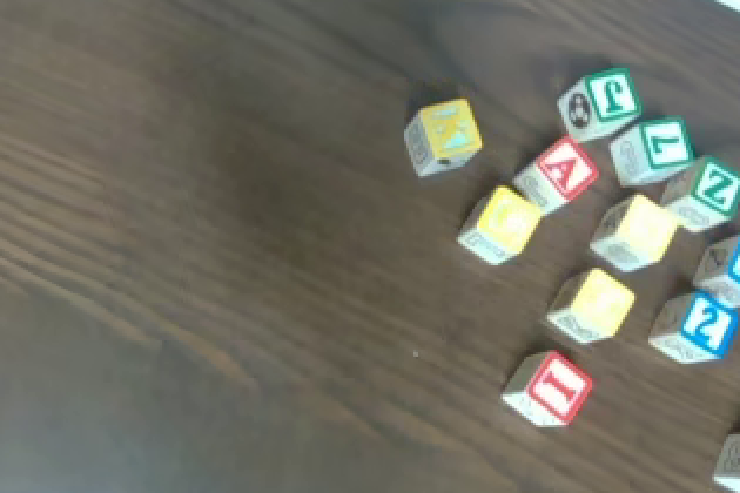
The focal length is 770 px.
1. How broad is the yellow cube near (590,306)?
0.037 meters
